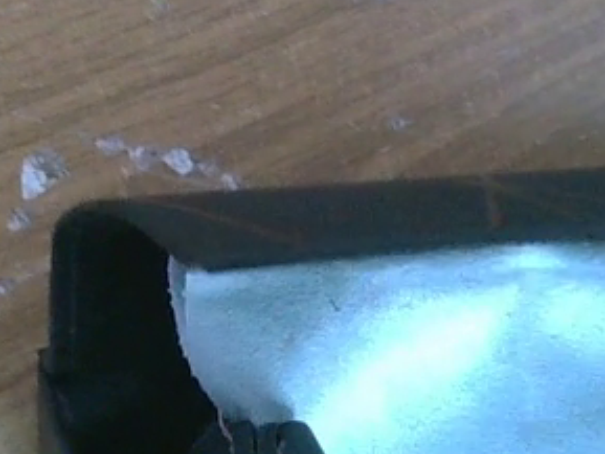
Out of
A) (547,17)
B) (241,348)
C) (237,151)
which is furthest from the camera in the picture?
(547,17)

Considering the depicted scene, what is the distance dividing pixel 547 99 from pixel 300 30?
0.163 ft

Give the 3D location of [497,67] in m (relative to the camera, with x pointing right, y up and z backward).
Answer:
(0.033, 0.027, -0.138)

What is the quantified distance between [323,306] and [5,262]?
0.042 m

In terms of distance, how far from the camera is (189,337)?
92mm

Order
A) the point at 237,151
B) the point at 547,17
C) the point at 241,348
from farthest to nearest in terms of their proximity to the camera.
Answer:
1. the point at 547,17
2. the point at 237,151
3. the point at 241,348

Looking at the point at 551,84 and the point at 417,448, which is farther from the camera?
the point at 551,84

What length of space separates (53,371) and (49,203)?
22 millimetres

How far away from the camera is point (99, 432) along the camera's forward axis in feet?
0.344

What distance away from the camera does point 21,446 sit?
0.112 metres

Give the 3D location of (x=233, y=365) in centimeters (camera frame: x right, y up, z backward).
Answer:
(-0.8, -1.6, -9.5)

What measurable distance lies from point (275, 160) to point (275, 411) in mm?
39

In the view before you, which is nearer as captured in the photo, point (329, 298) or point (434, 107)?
point (329, 298)

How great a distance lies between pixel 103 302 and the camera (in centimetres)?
10.4

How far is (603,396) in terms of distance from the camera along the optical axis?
0.414 ft

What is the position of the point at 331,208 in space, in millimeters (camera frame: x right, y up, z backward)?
(3, 2, -92)

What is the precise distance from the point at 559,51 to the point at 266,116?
0.057 m

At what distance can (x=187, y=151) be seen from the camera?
11.5cm

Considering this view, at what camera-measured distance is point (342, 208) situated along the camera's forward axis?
9.3cm

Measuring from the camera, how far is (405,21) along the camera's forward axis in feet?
0.421

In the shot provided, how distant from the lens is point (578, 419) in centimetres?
12.4

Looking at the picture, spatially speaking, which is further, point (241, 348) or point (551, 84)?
point (551, 84)
